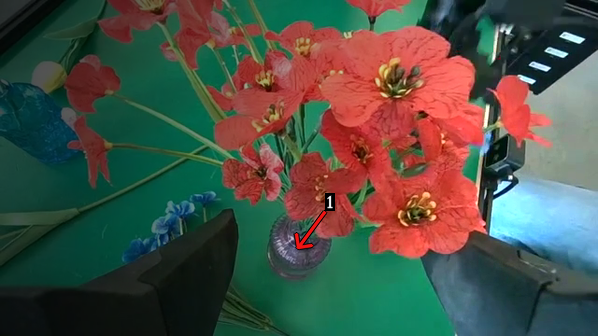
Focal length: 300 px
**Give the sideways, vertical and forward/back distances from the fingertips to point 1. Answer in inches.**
left 0.5 inches; down 4.0 inches; forward 5.3 inches

